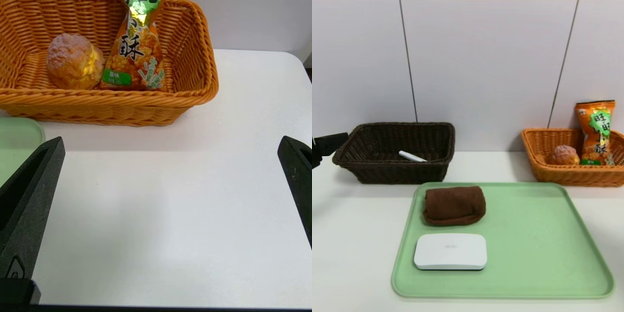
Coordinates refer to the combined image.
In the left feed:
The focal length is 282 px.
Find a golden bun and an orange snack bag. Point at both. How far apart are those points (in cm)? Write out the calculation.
Golden bun: pixel (74, 60), depth ~ 35.1 cm
Orange snack bag: pixel (137, 56), depth ~ 34.2 cm
Difference across the image ~ 7.9 cm
Depth difference = 35.1 - 34.2 = 0.9 cm
Distance = sqrt(difference across the image**2 + depth difference**2) = sqrt(7.9**2 + 0.9**2) = 8.0 cm
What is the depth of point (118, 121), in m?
0.372
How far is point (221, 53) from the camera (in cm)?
47.8
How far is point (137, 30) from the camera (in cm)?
32.7
